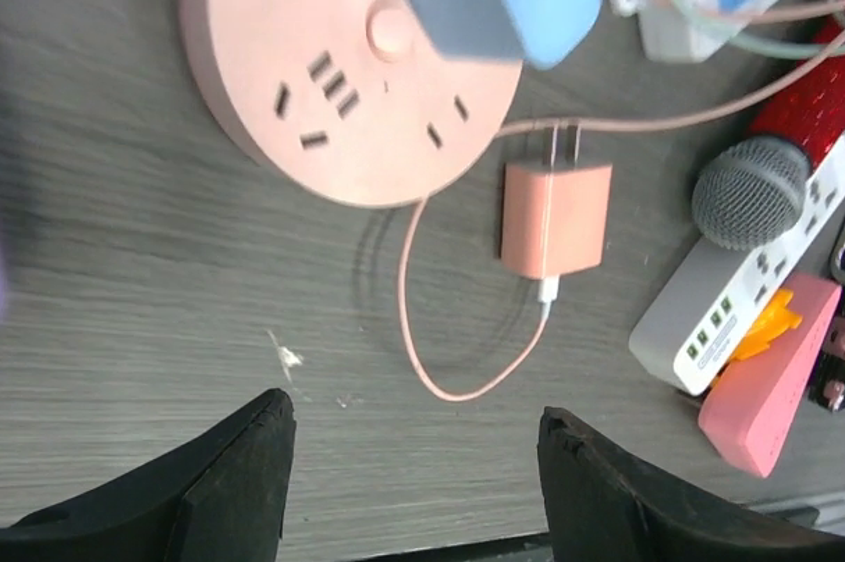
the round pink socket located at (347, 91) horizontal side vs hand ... Left
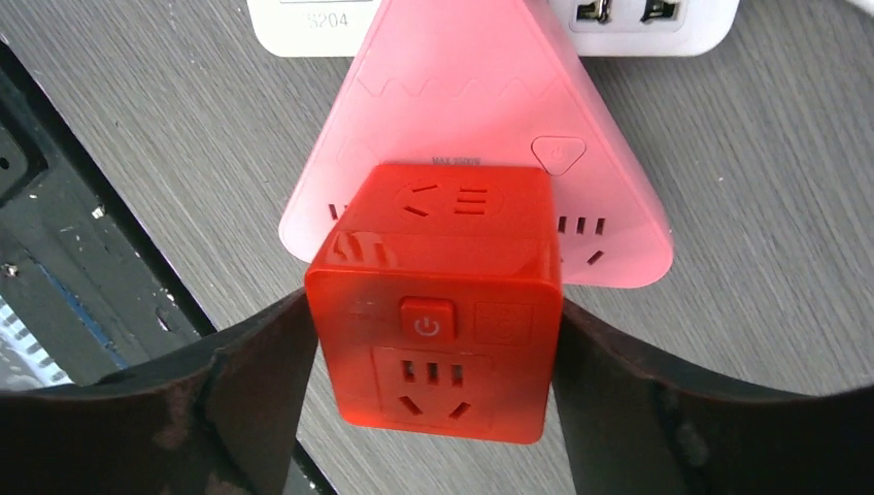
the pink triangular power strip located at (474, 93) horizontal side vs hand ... Right
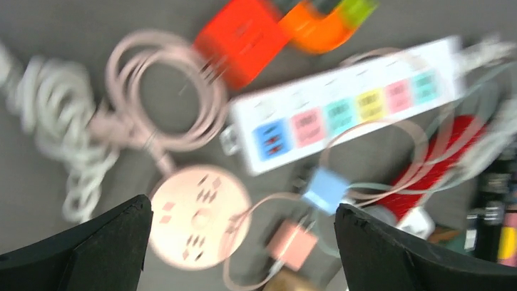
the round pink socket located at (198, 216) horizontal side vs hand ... Left
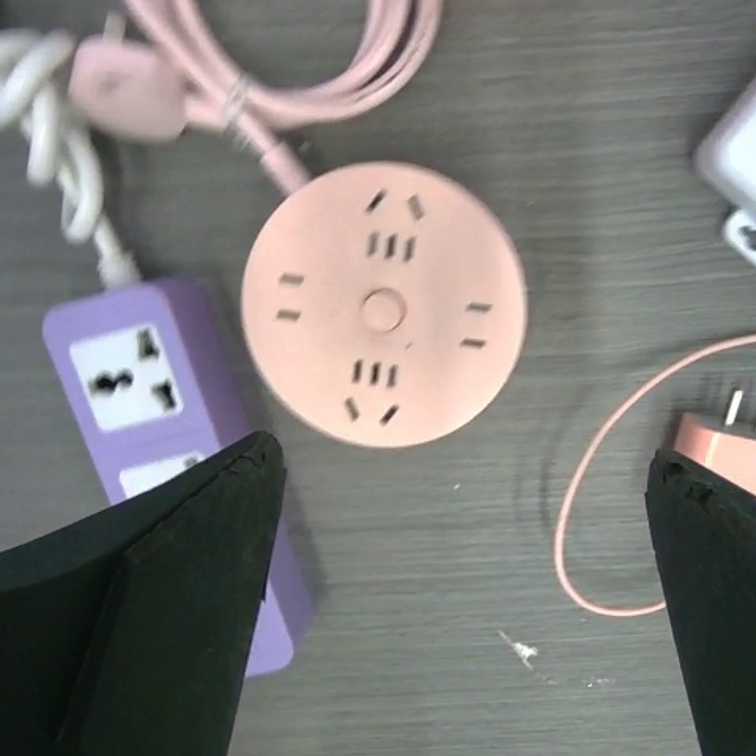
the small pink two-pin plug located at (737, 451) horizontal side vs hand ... Right
